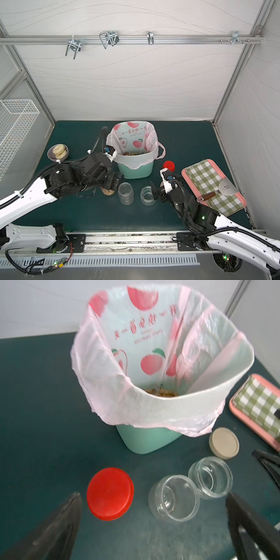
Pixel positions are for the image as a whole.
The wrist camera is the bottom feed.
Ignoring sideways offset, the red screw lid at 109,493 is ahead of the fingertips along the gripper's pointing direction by 9.4 centimetres.
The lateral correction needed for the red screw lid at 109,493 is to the left.
